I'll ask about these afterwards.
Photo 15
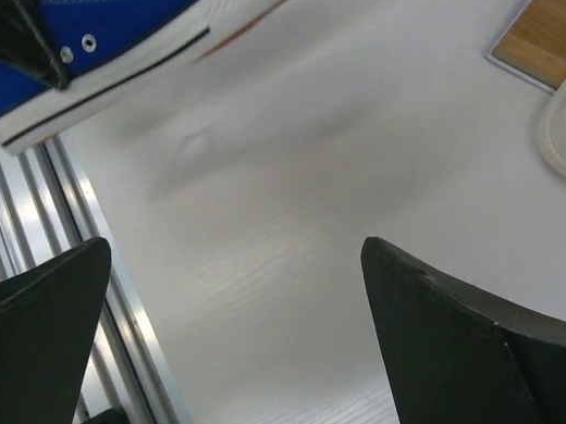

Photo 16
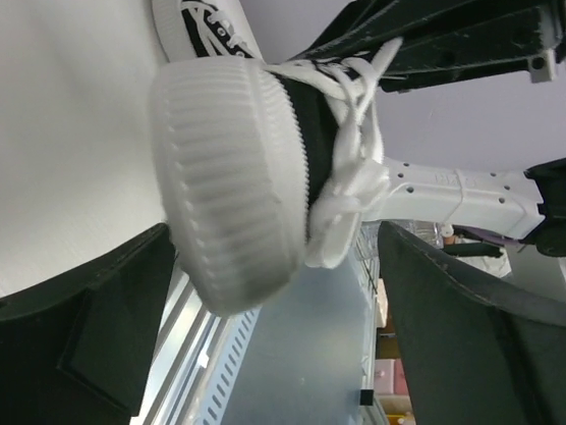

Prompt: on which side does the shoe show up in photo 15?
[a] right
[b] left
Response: [b] left

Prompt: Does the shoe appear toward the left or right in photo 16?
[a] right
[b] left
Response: [b] left

